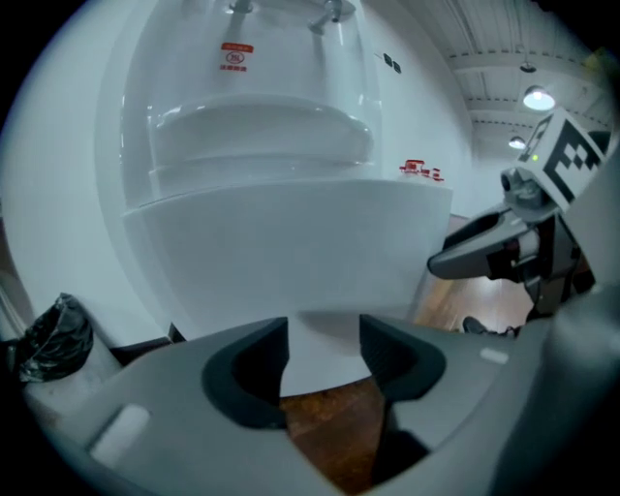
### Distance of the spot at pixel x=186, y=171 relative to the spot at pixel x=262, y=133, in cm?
About 5.9 centimetres, straight-line.

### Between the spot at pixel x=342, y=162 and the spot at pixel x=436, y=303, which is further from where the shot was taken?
The spot at pixel x=436, y=303 is the farther one.

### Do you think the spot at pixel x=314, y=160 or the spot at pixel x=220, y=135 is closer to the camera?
That's the spot at pixel x=220, y=135.

